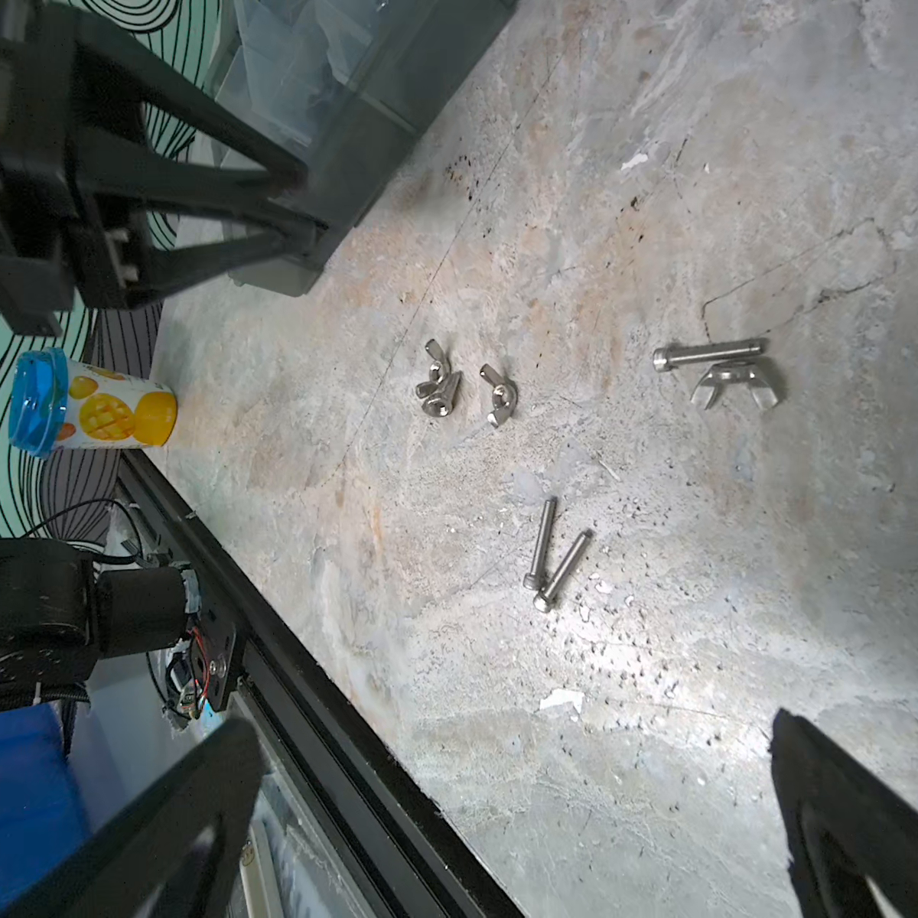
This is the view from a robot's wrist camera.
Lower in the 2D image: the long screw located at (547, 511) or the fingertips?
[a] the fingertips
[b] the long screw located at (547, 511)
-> a
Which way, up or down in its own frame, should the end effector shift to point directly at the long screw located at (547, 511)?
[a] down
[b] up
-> a
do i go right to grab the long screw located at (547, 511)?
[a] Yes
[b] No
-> a
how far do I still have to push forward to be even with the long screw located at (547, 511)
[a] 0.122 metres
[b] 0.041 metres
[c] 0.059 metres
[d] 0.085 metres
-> a
